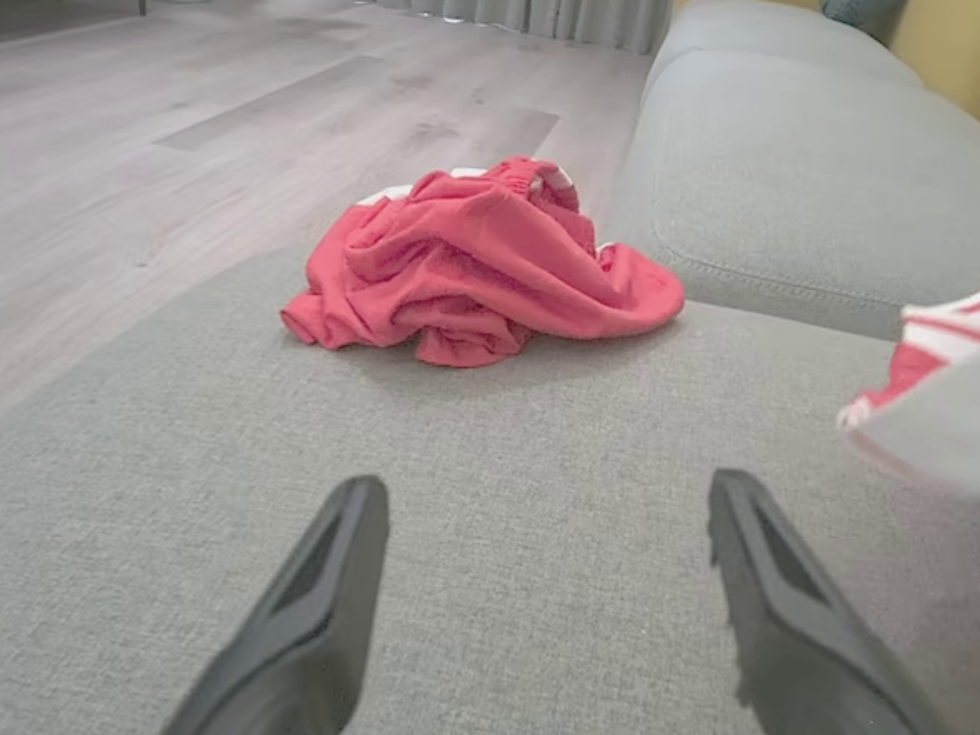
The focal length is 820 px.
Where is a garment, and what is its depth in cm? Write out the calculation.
Location: (457, 264)
Edge pixels: (455, 175), (494, 361)
Size in the image = sqrt((494 - 455)^2 + (361 - 175)^2) = 190 px
Physical size: about 8.5 cm
Distance = focal length * physical size / size in the image = 820 * 8.5 / 190 = 36.7 cm
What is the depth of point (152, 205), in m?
1.41
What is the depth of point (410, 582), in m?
0.26
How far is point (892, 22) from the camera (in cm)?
217.6
